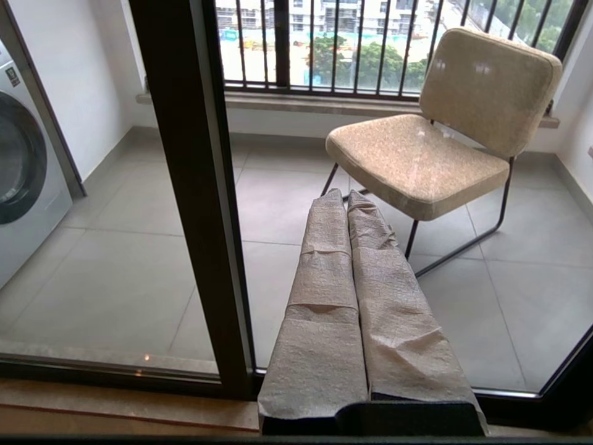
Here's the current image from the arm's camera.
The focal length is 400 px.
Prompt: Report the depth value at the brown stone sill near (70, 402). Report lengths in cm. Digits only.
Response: 115.6

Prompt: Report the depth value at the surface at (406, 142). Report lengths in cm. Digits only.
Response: 147.9

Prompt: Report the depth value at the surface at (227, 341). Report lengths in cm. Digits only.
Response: 96.2

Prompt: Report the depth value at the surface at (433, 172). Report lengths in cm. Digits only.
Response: 134.7

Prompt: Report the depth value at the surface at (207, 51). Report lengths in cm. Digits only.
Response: 57.4

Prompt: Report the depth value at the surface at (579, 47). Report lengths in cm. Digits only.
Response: 166.5

